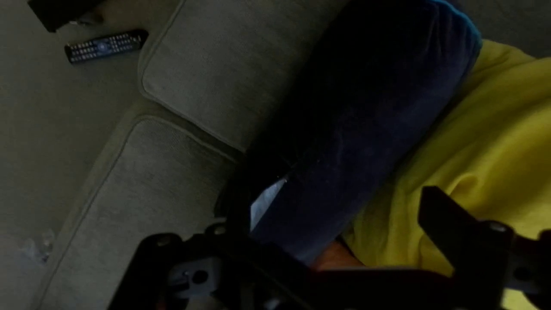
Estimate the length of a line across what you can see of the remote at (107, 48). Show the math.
Actual size ≈ 5.5 cm
Edges: (105, 35), (109, 56)
Apparent size = √((109 - 105)² + (56 - 35)²) = 21 px
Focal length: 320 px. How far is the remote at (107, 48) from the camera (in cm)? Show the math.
Distance from the camera = focal length · actual size / apparent size = 320 · 5.5 / 21 = 83.8 cm
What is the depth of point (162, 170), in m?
0.514
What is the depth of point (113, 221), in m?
0.540
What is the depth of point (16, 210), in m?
1.004
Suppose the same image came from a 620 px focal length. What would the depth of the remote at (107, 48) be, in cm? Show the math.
Distance from the camera = focal length · actual size / apparent size = 620 · 5.5 / 21 = 162.4 cm
